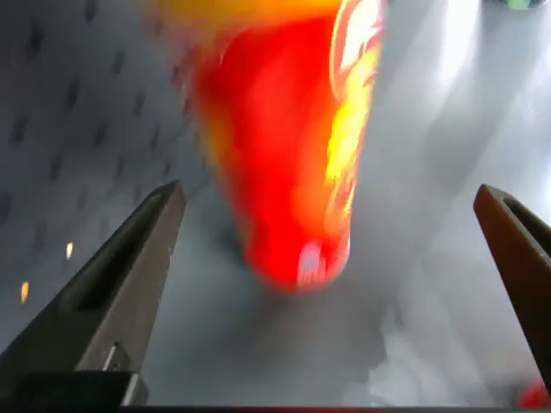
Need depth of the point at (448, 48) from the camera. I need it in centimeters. From the viewpoint of this photo, the point at (448, 48) is 33.9 cm away.
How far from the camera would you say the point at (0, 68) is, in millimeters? From the viewpoint of this photo, the point at (0, 68) is 164 mm away.
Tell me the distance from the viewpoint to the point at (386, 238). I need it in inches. Measured from the camera, the point at (386, 238) is 9.3 in away.
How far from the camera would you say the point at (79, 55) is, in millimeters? The range from the camera to the point at (79, 55) is 184 mm.
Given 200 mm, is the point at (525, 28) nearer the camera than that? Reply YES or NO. NO
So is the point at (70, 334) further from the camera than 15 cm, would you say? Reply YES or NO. NO
